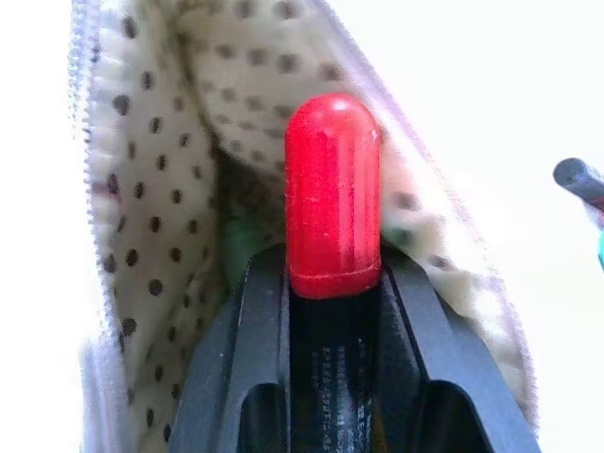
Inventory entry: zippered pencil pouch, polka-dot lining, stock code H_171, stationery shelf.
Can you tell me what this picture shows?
A dark gripper holds a black marker-like object with a red cap at an open, zippered fabric pouch with dark polka dots, on a bright white background.

What's the as-the-crow-flies distance from the red marker at 331,195 to the spot at 381,390 (inches)? Leave out the unit.
1.6

I want to know how far the red marker at 331,195 is from the camera. [inches] Leave out the unit.
2.7

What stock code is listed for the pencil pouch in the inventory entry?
The pencil pouch's stock code is H_171.

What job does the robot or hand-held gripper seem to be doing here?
It seems to be putting a marker into a polka-dot pouch or taking it out.

How far does the spot at 362,331 lie from the point of view of this shot (inches)? Leave out the unit.
3.0

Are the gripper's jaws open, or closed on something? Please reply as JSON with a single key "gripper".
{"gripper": "closed on something"}

